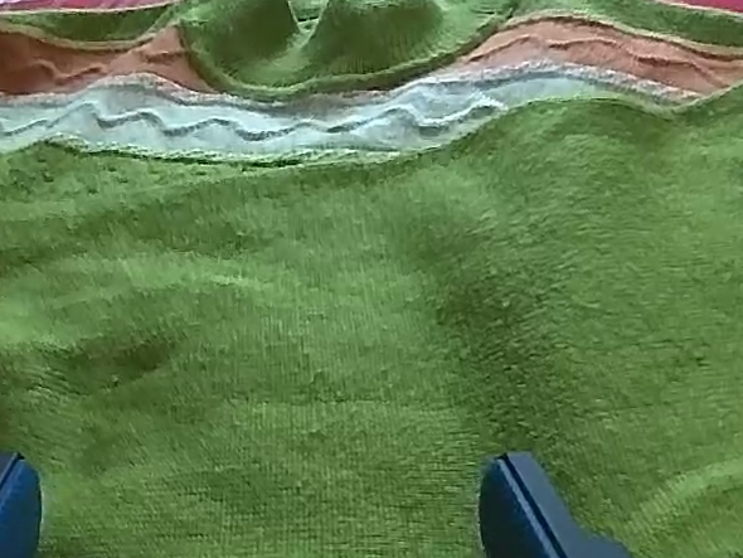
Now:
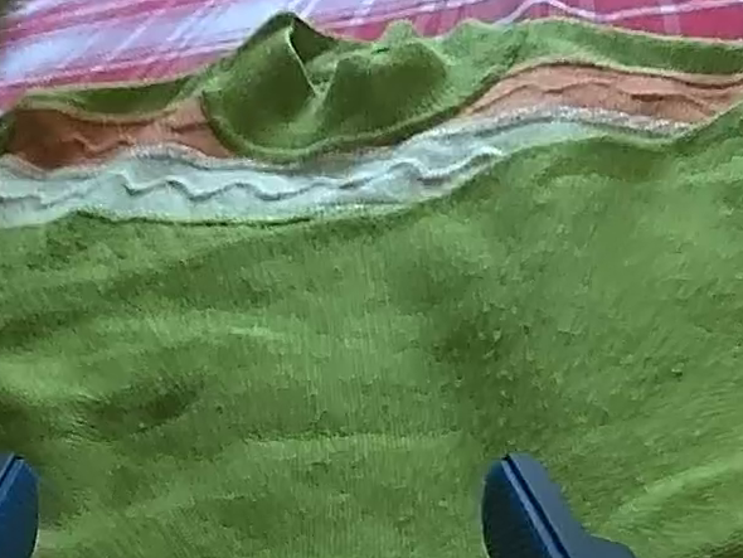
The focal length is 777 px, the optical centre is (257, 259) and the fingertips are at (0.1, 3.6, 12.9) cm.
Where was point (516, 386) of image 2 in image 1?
[529, 360]
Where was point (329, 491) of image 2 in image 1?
[327, 466]
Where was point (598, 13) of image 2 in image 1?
out of view
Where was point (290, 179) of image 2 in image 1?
[273, 118]
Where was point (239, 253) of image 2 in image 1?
[221, 194]
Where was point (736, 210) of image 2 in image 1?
out of view
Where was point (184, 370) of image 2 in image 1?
[162, 320]
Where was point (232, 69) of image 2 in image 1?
[213, 0]
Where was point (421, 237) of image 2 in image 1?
[420, 189]
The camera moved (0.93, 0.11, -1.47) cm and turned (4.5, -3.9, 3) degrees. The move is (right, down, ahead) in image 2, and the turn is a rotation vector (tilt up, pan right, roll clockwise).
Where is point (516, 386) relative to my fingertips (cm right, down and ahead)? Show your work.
Same point in image 1: (529, 360)
Lens distortion: small
Corrected for the turn = (529, 360) rotated by (-4.5, 3.9, -3) degrees = (601, 410)
Disparity in x = 601 - 516 = 85 px
Pixels from centre = 601 - 257 = 344 px
Depth = (focal length × move right - pixels from centre × move ahead) / disparity = (777 × 0.93 - 344 × (-1.47)) / 85 = (722.61 - (-505.68)) / 85 = 1228.29 / 85 = 14.5 cm
Right of the camera ≈ 5.1 cm
Down from the camera ≈ 2.5 cm
From the fingertips = (right, down, depth) - fingertips = (5.1, 2.5, 14.5) - (0.1, 3.6, 12.9) = (5.0, -1.1, 1.6) cm
Between the fingers? no
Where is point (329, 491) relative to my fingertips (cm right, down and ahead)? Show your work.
Same point in image 1: (327, 466)
Lens distortion: small
Corrected for the turn = (327, 466) rotated by (-4.5, 3.9, -3) degrees = (396, 530)
Disparity in x = 396 - 329 = 67 px
Pixels from centre = 396 - 257 = 139 px
Depth = (focal length × move right - pixels from centre × move ahead) / disparity = (777 × 0.93 - 139 × (-1.47)) / 67 = (722.61 - (-204.33)) / 67 = 926.94 / 67 = 13.8 cm
Right of the camera ≈ 1.3 cm
Down from the camera ≈ 4.3 cm
From the fingertips = (right, down, depth) - fingertips = (1.3, 4.3, 13.8) - (0.1, 3.6, 12.9) = (1.2, 0.7, 0.9) cm
Between the fingers? maybe
